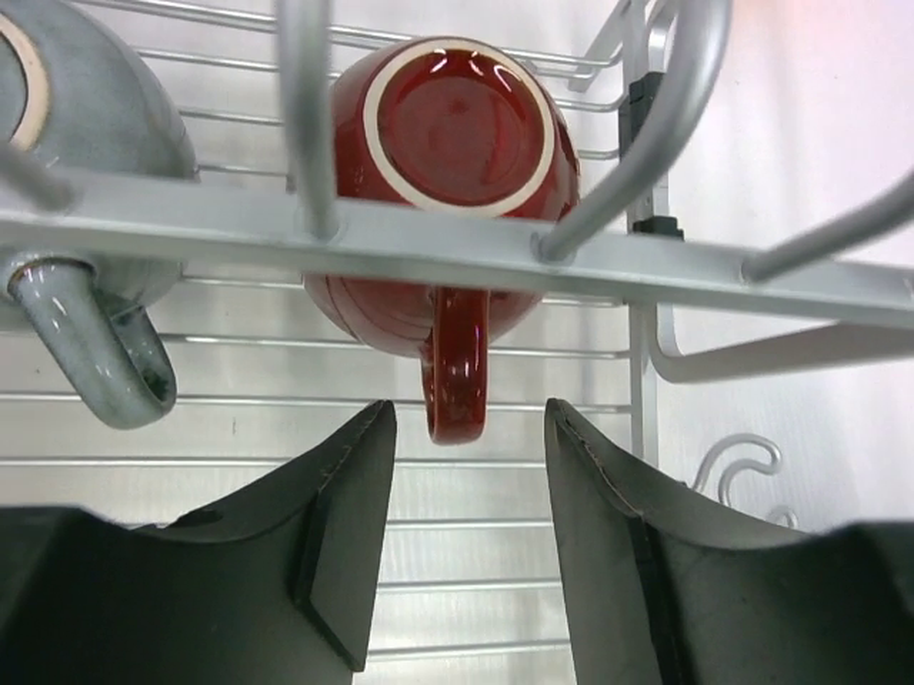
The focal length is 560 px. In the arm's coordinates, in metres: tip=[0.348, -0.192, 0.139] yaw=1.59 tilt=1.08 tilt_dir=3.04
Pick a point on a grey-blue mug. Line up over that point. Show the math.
Grey-blue mug: pixel (86, 116)
Where the gripper would land: (445, 422)
Offset right in the image ~ -0.100 m
Offset up in the image ~ 0.072 m
Image right, in the arm's axes = (cos(yaw), sin(yaw)) = (cos(1.59), sin(1.59)) = (-0.019, 1.000)
Image up, in the arm's axes = (-sin(yaw), cos(yaw)) = (-1.000, -0.019)
Move = offset right * image right + offset up * image up = -0.100 * (-0.019, 1.000) + 0.072 * (-1.000, -0.019) = (-0.070, -0.101) m
New position = tip + move = (0.348, -0.192) + (-0.070, -0.101) = (0.278, -0.293) m
Distance to move = sqrt((-0.070)**2 + (-0.101)**2) = 0.123 m
Lined up already (within 0.02 m)? 0.123 >= 0.02, so no
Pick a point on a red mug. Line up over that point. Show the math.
Red mug: pixel (454, 159)
Where the gripper would land: (445, 422)
Offset right in the image ~ -0.006 m
Offset up in the image ~ 0.070 m
Image right, in the arm's axes = (cos(yaw), sin(yaw)) = (cos(1.59), sin(1.59)) = (-0.019, 1.000)
Image up, in the arm's axes = (-sin(yaw), cos(yaw)) = (-1.000, -0.019)
Move = offset right * image right + offset up * image up = -0.006 * (-0.019, 1.000) + 0.070 * (-1.000, -0.019) = (-0.070, -0.007) m
New position = tip + move = (0.348, -0.192) + (-0.070, -0.007) = (0.278, -0.199) m
Distance to move = sqrt((-0.070)**2 + (-0.007)**2) = 0.070 m
Lined up already (within 0.02 m)? 0.070 >= 0.02, so no
